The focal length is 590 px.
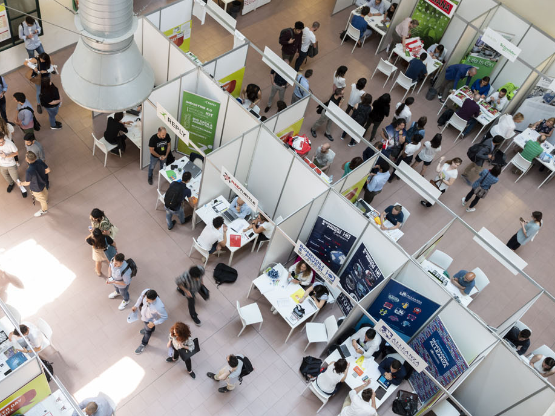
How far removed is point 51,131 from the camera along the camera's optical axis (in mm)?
10859

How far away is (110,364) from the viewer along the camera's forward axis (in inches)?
330

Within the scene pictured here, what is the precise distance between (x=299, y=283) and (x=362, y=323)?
1.10 metres

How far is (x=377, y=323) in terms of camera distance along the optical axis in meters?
8.09

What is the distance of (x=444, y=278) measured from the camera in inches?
365

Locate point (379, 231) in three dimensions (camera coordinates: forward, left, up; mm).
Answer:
(8389, -1430, -336)

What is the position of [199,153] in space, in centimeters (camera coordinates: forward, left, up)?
(995, 134, 92)

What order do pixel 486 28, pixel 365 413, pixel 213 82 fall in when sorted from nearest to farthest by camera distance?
pixel 365 413, pixel 213 82, pixel 486 28

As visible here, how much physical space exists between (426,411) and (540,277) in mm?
3997

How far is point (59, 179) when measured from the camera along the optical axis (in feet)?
33.4

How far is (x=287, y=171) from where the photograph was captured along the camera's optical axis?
929cm

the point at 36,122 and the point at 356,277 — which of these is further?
the point at 36,122

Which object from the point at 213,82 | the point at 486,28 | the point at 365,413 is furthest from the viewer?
the point at 486,28

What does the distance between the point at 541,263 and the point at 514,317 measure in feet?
9.82

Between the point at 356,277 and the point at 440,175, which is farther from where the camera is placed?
the point at 440,175

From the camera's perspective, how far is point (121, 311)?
8896 mm

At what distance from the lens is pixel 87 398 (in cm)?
762

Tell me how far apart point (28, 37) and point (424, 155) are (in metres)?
7.79

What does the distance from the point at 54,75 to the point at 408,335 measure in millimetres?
8130

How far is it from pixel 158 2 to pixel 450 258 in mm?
8651

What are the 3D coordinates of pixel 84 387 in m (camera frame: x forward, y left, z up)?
(8.12, 2.71, -2.51)

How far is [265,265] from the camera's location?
9.24 meters

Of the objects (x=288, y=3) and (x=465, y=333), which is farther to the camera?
(x=288, y=3)
